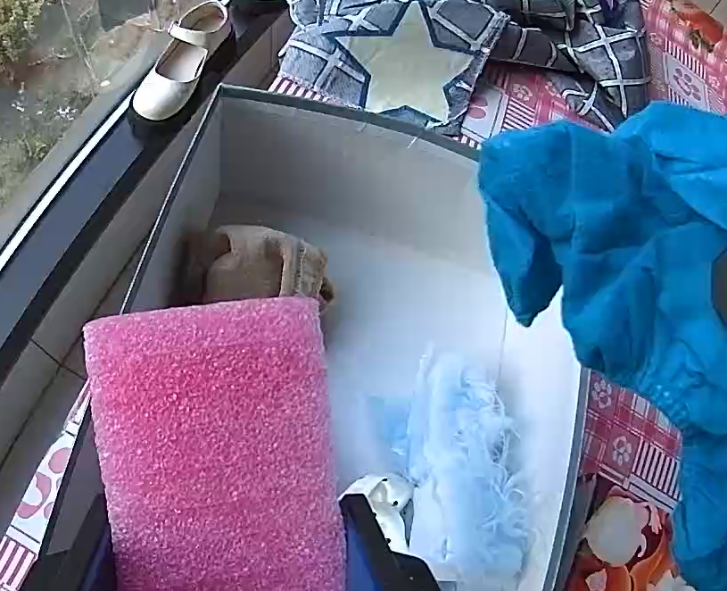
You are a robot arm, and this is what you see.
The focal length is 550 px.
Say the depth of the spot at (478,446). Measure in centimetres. 26.3
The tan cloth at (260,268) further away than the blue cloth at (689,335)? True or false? True.
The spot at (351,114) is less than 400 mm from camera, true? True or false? True.
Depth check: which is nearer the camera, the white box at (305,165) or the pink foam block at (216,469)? pink foam block
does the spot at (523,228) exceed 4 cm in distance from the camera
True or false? True.
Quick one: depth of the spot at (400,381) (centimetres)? 31.4
